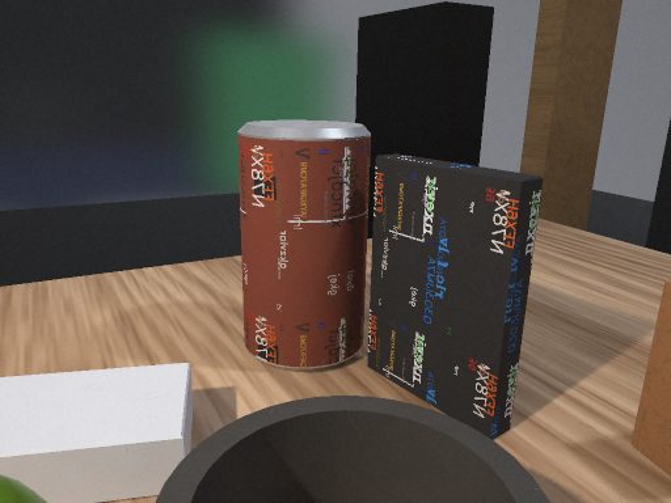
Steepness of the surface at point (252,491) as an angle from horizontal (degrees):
90
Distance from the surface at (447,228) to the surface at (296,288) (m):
0.079
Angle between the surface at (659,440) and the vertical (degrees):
0
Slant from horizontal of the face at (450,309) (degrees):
90
